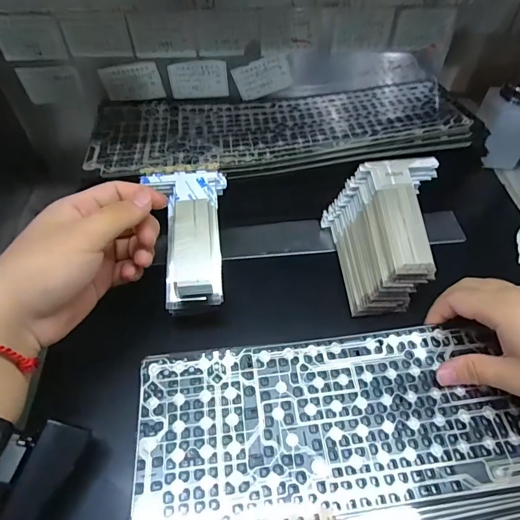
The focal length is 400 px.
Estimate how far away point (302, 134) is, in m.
0.39
